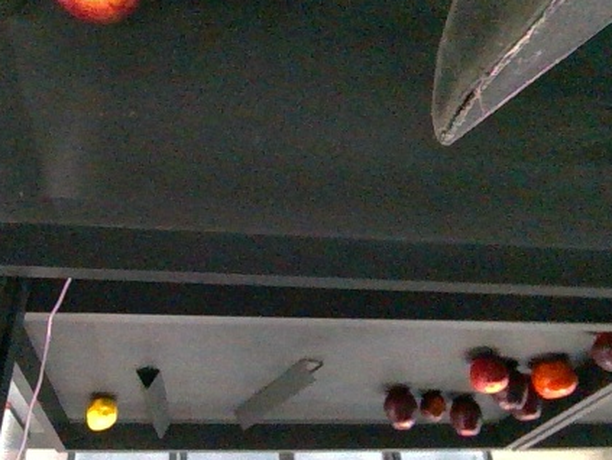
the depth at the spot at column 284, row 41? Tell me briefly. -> Estimated at 552 millimetres.
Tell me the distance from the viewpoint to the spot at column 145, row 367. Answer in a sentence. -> The camera is 1141 millimetres from the spot at column 145, row 367.
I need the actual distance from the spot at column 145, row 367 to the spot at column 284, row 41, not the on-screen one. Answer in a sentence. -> My estimate is 809 millimetres.
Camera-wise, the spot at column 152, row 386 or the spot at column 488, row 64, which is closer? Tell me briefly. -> Going with the spot at column 488, row 64.
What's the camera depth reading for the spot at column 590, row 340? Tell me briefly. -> 1184 millimetres from the camera.
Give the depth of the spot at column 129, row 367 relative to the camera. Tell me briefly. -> Estimated at 1136 millimetres.
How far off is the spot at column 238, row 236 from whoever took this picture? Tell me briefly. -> Maybe 793 millimetres.
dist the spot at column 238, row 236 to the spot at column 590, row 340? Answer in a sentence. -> My estimate is 785 millimetres.
